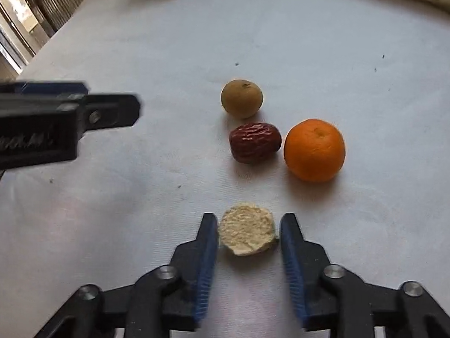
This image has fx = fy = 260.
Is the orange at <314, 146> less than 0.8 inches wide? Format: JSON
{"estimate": false}

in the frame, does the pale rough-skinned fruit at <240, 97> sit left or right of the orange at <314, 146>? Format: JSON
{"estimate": "left"}

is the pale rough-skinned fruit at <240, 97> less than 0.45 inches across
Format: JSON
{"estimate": false}

